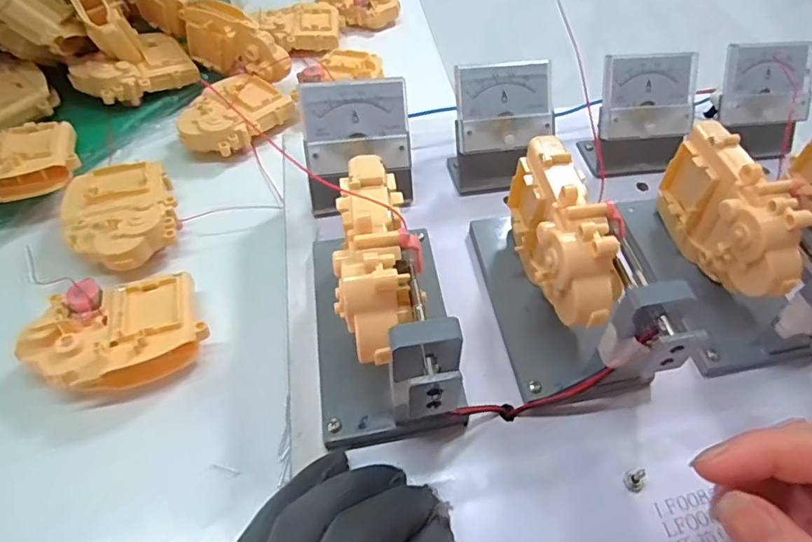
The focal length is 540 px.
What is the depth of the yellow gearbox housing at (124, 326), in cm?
33.9
